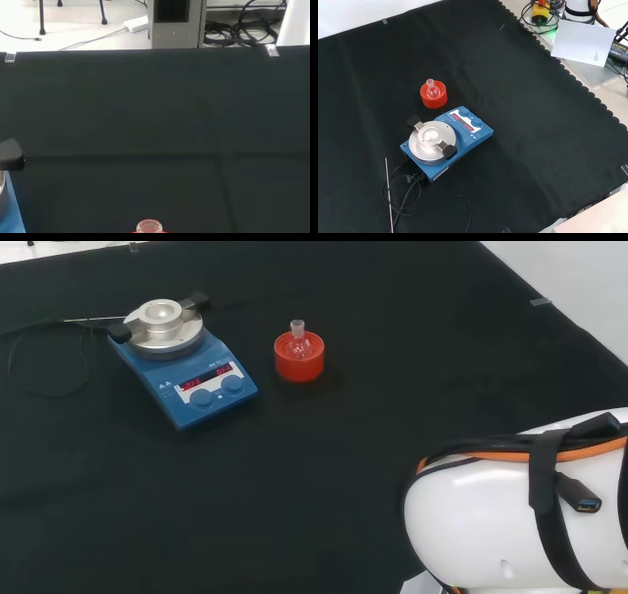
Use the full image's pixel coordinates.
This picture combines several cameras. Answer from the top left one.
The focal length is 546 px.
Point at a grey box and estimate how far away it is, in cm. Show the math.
Position in the image: (176, 4)
Opposite edges: (148, 6), (205, 6)
Span in pixels = 205 − 148 = 57 px
True span ≈ 23.4 cm
Distance = focal length × true span / span in pixels = 546 × 23.4 / 57 = 224.1 cm
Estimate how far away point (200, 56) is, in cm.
103.6
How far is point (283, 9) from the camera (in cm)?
264.9
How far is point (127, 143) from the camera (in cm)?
82.8
